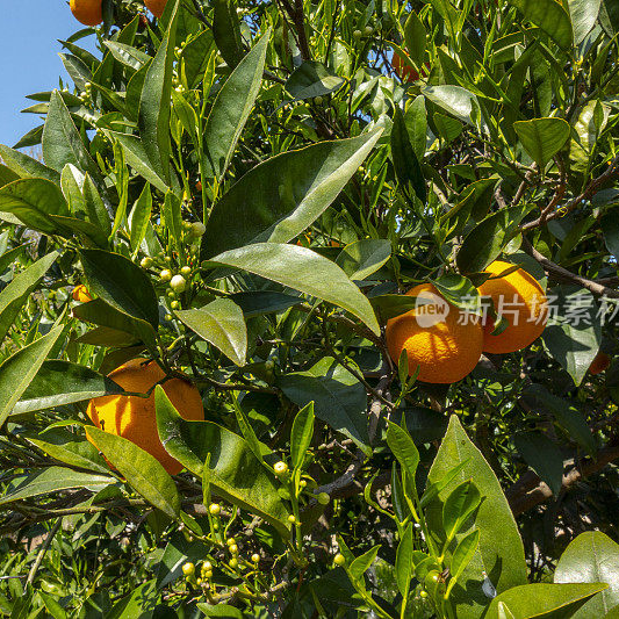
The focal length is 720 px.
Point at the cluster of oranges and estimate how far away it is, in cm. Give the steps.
Position in the image: (465, 333)
Edge pixels: (390, 355), (545, 295)
Span in pixels = √((545 - 390)² + (355 - 295)²) = 166 px
True span ≈ 11.4 cm
Distance = focal length · true span / span in pixels = 720 · 11.4 / 166 = 49.4 cm
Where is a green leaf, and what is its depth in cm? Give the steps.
Position in the image: (285, 194)
Edge pixels: (201, 245), (382, 131)
Span in pixels = √((382 - 201)² + (245 - 131)²) = 214 px
True span ≈ 12.1 cm
Distance = focal length · true span / span in pixels = 720 · 12.1 / 214 = 40.7 cm
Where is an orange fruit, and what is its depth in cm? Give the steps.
Position in the image: (144, 408)
Edge pixels: (93, 398), (203, 418)
Span in pixels = √((203 - 93)² + (418 - 398)²) = 112 px
True span ≈ 7.2 cm
Distance = focal length · true span / span in pixels = 720 · 7.2 / 112 = 46.3 cm
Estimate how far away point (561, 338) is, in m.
0.547
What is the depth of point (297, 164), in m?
0.403
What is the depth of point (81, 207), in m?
0.407
